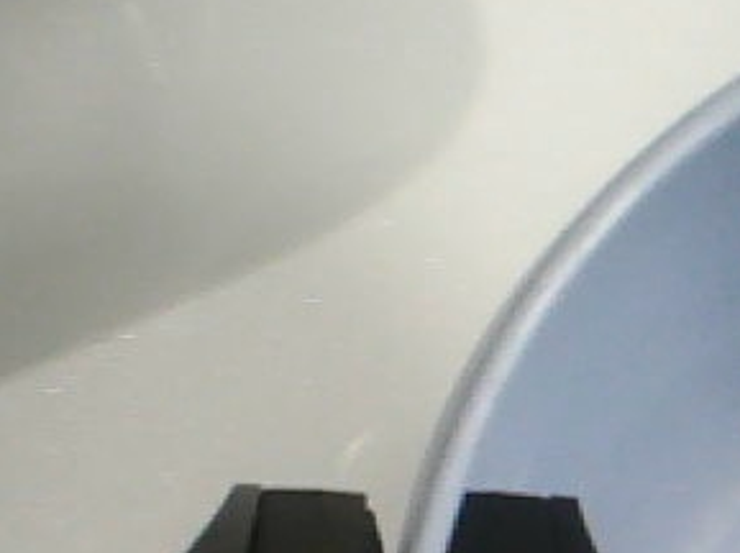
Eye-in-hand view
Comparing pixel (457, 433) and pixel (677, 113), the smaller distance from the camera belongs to pixel (457, 433).
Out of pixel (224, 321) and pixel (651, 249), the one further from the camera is pixel (224, 321).
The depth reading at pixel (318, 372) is 31cm.
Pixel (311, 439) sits 30cm from the camera.
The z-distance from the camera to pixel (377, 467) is 30cm.
